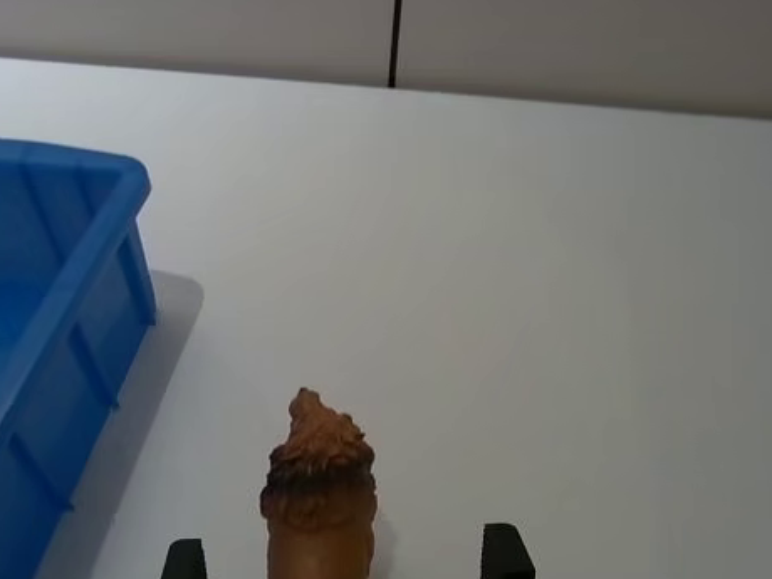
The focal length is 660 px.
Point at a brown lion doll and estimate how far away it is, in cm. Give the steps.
Location: (319, 536)
Opposite edges: (267, 542), (373, 542)
Apparent span = 373 - 267 = 106 px
Physical span ~ 3.0 cm
Distance from the camera = focal length * physical span / apparent span = 660 * 3.0 / 106 = 18.7 cm
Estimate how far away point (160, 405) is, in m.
0.27
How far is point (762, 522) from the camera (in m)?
0.24
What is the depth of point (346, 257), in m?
0.33
